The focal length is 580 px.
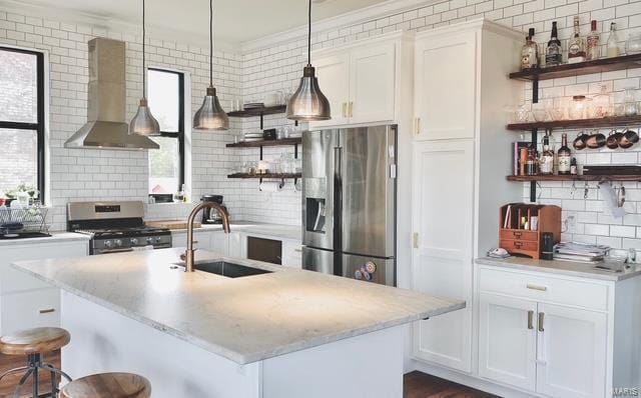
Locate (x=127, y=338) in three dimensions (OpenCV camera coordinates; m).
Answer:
(-0.98, 0.71, 2.96)

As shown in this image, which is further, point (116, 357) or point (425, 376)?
point (425, 376)

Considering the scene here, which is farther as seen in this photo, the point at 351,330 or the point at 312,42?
the point at 312,42

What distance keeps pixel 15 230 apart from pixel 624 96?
4801 mm

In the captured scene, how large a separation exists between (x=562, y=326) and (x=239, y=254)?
333 centimetres

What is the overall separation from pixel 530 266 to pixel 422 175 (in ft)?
3.48

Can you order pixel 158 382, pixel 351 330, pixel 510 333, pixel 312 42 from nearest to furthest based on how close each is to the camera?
pixel 351 330, pixel 158 382, pixel 510 333, pixel 312 42

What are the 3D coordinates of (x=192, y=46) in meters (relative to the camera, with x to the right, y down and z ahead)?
(-1.41, -1.69, 6.42)

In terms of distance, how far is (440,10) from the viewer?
478cm

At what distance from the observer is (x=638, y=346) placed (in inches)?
141

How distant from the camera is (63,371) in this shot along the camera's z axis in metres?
3.59

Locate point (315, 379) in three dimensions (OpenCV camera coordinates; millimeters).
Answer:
(-17, 673, 2164)

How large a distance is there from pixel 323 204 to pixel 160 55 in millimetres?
2700

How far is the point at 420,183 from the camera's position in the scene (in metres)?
4.29

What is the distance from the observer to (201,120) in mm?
3465

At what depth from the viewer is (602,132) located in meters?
3.81

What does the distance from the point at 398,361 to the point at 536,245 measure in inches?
69.7

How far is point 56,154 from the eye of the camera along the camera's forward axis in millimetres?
5465

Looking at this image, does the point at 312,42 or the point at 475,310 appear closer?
the point at 475,310

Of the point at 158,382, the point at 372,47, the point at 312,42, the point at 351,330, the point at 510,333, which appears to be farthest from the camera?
the point at 312,42

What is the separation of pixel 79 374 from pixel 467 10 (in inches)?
150

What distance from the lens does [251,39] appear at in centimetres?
659

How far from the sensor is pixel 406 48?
13.9 ft
